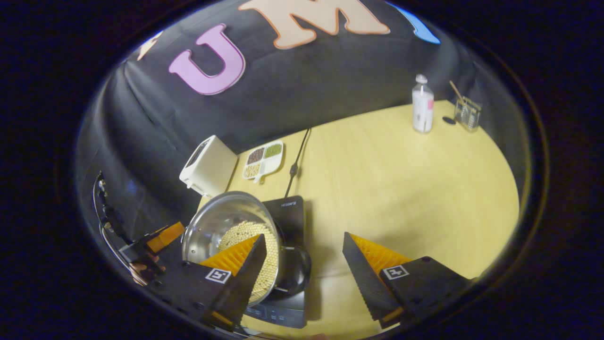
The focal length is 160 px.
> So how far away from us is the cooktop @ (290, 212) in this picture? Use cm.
29.4
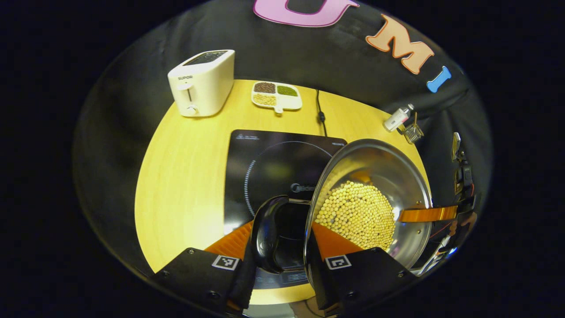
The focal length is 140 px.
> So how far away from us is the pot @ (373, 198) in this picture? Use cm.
21.7
